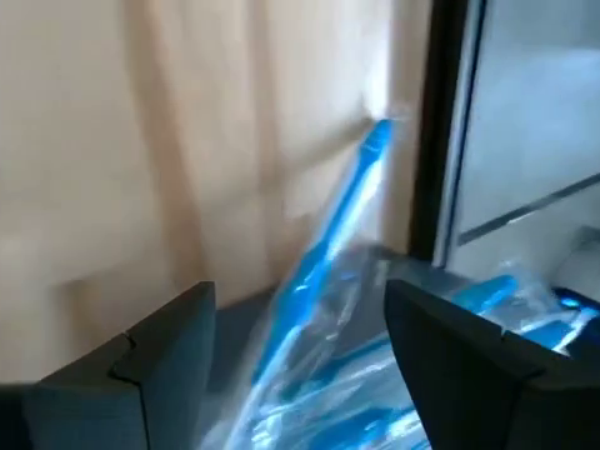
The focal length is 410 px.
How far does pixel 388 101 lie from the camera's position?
197 mm

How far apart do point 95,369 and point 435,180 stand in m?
0.199

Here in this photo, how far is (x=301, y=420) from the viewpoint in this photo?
0.146 m

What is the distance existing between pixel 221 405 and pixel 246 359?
20 millimetres

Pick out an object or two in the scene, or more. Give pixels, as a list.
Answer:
- blue toothbrush (330, 244)

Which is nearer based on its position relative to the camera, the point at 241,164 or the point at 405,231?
the point at 241,164

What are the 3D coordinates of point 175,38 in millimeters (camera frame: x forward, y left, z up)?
(130, 41, 62)

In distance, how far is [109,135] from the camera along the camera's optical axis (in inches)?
5.05

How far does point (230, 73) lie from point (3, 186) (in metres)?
0.084

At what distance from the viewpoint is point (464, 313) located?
0.085 metres

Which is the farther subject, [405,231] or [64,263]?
[405,231]

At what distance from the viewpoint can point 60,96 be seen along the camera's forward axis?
0.116 metres

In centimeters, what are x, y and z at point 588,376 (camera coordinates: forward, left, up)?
(6.1, -4.1, -2.2)

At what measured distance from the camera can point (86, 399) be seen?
4.2 cm

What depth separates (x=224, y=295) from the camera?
0.182 meters

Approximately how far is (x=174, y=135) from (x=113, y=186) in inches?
1.10

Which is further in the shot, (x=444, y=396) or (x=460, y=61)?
(x=460, y=61)

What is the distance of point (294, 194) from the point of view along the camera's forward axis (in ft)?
0.604
